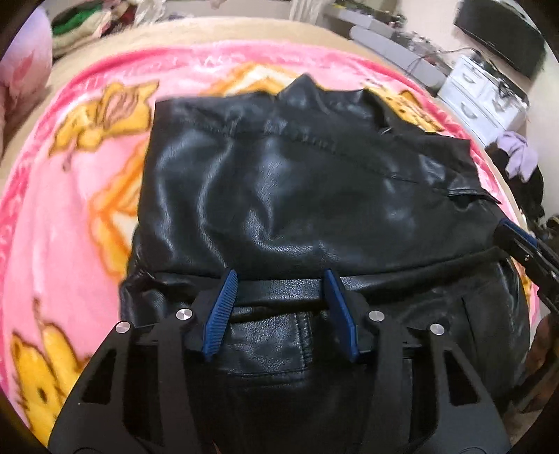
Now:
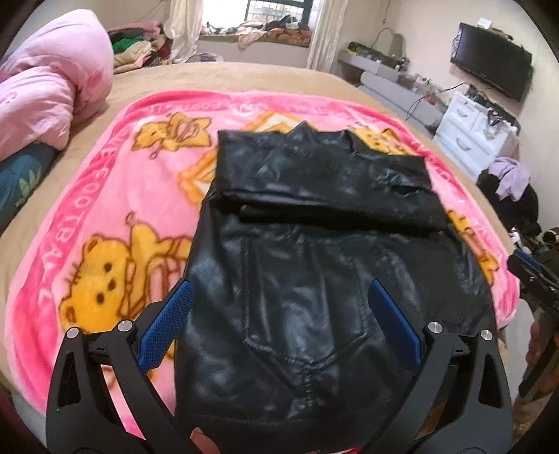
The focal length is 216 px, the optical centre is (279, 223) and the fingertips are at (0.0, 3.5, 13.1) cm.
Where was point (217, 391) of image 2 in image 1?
out of view
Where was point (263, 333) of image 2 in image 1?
out of view
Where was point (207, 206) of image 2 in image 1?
[131, 300]
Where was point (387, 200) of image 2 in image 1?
[455, 229]
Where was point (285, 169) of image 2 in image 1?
[287, 194]
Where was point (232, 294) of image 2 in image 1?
out of view
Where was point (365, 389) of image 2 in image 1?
out of view
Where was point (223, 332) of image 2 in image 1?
out of view
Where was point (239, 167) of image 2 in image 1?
[184, 196]
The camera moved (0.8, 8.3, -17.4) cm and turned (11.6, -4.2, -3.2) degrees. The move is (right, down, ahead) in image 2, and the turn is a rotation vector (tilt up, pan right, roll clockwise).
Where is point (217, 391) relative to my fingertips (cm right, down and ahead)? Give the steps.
Same point in image 1: out of view, so can't triangulate
Depth: about 12.6 cm
Right of the camera: about -4.8 cm
Down from the camera: about 13.3 cm
From the fingertips = (right, down, depth) - fingertips = (-4.8, 13.3, 12.6) - (0.0, 3.5, 13.1) = (-4.8, 9.8, -0.5) cm
Between the fingers? no
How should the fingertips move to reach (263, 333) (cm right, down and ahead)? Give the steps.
Same point in image 1: out of view, so can't triangulate
Depth: about 17.7 cm
Right of the camera: about -1.4 cm
Down from the camera: about 10.0 cm
From the fingertips = (right, down, depth) - fingertips = (-1.4, 10.0, 17.7) - (0.0, 3.5, 13.1) = (-1.4, 6.5, 4.6) cm
Between the fingers? no
